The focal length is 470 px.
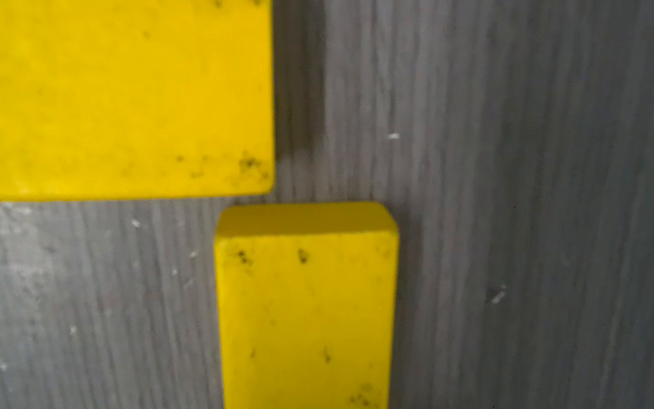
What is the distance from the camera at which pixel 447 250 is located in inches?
3.58

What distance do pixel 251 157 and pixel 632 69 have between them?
7.0cm

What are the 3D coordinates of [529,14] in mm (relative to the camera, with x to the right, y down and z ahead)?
(35, -30, 78)

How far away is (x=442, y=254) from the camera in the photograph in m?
0.091

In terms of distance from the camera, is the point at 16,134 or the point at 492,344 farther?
the point at 492,344

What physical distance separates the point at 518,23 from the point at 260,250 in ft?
0.183

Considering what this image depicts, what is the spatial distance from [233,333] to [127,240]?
26 mm

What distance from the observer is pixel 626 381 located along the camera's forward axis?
10.6 centimetres

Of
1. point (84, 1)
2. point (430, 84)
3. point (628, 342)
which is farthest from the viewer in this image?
point (628, 342)

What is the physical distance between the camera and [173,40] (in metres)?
0.061

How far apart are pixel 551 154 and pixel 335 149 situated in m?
0.041

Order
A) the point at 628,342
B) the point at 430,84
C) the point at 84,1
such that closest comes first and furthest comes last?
1. the point at 84,1
2. the point at 430,84
3. the point at 628,342

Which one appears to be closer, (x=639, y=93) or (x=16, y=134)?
(x=16, y=134)

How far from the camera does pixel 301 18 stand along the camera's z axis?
7.5 cm

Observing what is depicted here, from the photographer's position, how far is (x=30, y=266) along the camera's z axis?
8.4cm

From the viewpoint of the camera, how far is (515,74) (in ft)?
0.266

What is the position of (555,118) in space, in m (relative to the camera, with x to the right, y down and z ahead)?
(0.042, -0.015, 0.084)

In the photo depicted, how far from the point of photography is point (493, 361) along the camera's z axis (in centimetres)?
10.1

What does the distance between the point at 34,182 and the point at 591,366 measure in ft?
0.367

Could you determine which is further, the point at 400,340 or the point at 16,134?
the point at 400,340

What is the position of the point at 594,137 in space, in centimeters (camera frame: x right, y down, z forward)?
(5.0, -1.2, 8.6)

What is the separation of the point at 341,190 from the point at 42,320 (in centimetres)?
6.0

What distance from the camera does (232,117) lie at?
64mm
